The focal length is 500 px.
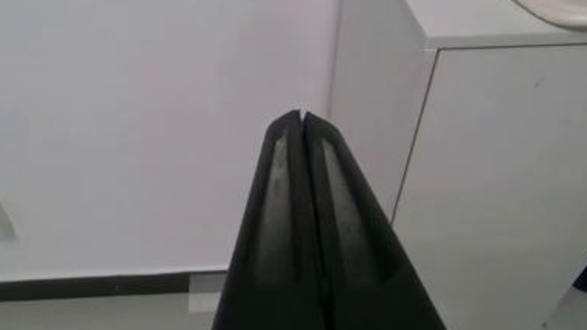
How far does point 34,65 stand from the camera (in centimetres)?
54.6

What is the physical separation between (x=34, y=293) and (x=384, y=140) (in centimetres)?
74.1

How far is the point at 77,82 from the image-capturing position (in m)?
0.567

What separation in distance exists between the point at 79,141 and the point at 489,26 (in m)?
0.518

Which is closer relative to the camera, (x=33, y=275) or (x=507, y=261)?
(x=507, y=261)

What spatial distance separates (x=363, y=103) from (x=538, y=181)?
153 mm

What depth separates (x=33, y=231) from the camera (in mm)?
748

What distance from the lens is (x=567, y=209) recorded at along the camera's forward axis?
1.402ft

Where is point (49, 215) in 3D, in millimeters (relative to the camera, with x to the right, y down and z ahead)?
(-361, 75, 726)

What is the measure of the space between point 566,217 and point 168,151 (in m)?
0.457

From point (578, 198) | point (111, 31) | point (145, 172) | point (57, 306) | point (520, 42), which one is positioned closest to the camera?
point (520, 42)

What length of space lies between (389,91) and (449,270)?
19.6 cm

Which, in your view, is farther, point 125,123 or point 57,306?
point 57,306

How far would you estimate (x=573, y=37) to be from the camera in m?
0.297

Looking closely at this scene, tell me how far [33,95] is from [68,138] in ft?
0.241

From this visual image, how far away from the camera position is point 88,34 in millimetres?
528

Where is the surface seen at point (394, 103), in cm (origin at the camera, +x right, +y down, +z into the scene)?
(7.1, -4.4, 36.4)

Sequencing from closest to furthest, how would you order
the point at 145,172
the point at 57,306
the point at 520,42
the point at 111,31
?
the point at 520,42
the point at 111,31
the point at 145,172
the point at 57,306

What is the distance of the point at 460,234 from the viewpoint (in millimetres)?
428

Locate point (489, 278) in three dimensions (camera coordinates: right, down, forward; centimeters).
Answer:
(18.5, 10.8, 49.5)

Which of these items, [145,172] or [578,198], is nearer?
[578,198]

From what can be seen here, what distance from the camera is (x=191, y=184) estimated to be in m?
0.712

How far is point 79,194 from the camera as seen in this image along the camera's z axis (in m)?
0.700
